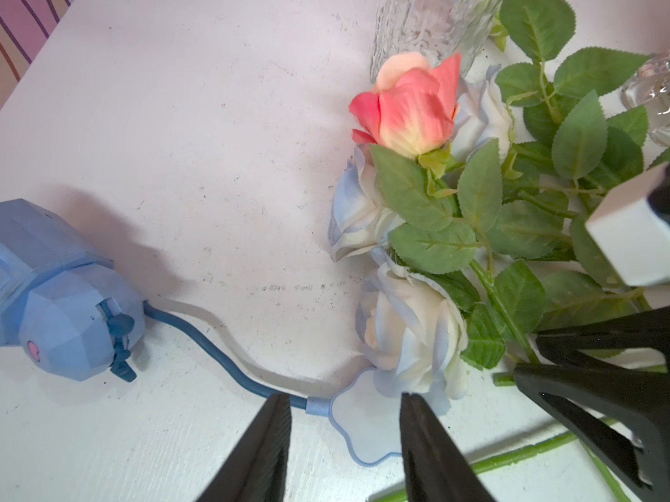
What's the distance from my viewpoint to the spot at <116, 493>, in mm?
~182 millimetres

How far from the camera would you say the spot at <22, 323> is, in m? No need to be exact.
~0.15 metres

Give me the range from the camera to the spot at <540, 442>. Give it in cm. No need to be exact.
~19 centimetres

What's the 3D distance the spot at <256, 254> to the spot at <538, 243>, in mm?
~187 millimetres

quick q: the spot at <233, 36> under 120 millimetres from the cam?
No

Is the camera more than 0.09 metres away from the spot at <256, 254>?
Yes

